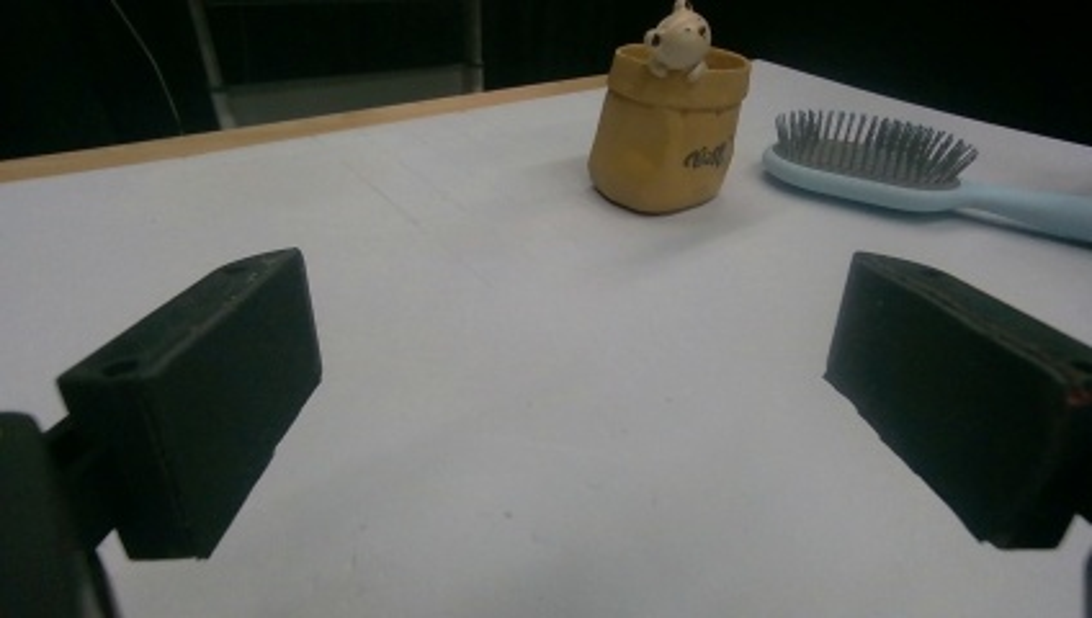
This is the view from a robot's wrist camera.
<question>How far does the camera sit from the pot (centimeters)?</question>
<answer>The depth at the pot is 28.8 centimetres.</answer>
<question>Planning a pinch grasp on the pot: how wide is it (centimeters)?</question>
<answer>To fit around the pot, the fingers should spread 7.6 centimetres.</answer>
